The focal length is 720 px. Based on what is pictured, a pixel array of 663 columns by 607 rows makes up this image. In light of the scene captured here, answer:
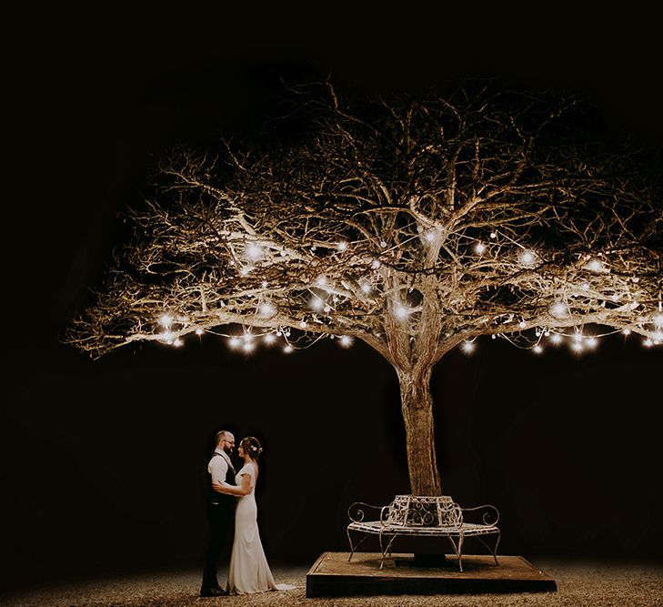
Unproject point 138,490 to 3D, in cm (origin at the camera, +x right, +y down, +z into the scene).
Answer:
(-265, 258, 991)

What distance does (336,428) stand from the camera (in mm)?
10516

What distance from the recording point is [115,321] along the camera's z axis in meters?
9.88

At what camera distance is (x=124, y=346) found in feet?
33.0

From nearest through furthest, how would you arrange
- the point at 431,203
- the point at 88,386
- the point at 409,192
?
the point at 409,192, the point at 431,203, the point at 88,386

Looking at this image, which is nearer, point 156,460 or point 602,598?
point 602,598

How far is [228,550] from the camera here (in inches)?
399

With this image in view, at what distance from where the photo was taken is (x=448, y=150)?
682cm

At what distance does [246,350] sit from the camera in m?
10.4

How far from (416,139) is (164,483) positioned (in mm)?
6081

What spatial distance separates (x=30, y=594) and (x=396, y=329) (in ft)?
15.0

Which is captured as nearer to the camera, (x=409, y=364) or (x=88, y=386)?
(x=409, y=364)

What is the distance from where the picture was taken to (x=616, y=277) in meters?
6.64

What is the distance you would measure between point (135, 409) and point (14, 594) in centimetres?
315

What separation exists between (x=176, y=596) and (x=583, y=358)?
656cm

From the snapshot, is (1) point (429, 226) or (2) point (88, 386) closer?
(1) point (429, 226)

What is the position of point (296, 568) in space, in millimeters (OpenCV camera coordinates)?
(-430, 3292, 8953)

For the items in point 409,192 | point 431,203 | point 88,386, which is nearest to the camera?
point 409,192

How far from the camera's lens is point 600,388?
1027 centimetres

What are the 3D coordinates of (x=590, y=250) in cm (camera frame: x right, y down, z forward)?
(235, -48, 652)

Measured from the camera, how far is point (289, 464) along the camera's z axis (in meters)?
10.4

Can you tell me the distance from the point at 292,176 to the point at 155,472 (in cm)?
509

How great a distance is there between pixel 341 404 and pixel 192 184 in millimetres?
4433
